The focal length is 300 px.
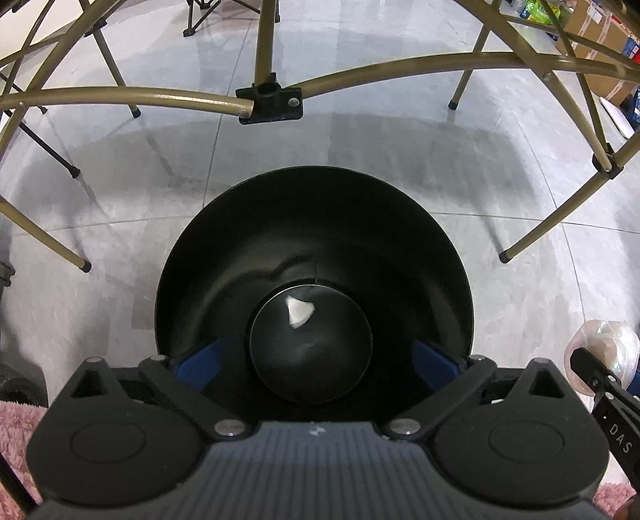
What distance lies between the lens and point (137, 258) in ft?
1.569

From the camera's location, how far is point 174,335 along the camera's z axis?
0.628 feet

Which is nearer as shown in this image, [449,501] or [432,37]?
[449,501]

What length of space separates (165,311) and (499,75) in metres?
1.172

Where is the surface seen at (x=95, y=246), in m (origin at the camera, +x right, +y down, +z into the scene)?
(-0.455, -0.044, 0.482)

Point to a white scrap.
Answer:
(299, 313)

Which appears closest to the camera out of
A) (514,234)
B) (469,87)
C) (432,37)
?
(514,234)

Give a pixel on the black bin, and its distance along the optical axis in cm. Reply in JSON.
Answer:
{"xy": [440, 256], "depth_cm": 21.4}

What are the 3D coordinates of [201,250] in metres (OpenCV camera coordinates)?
(-0.089, -0.013, 0.214)

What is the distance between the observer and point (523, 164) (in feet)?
1.972

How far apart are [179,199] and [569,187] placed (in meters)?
0.979

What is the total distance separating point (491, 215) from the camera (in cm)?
54.0

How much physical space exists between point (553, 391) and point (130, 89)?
283 millimetres

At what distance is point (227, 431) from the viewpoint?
5.8 cm

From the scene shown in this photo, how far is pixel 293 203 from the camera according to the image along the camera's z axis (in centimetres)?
23.6

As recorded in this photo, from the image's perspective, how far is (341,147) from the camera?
57.3 centimetres

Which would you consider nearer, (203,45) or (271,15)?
(271,15)

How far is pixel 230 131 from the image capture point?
0.580 m

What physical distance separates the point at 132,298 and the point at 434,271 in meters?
0.484
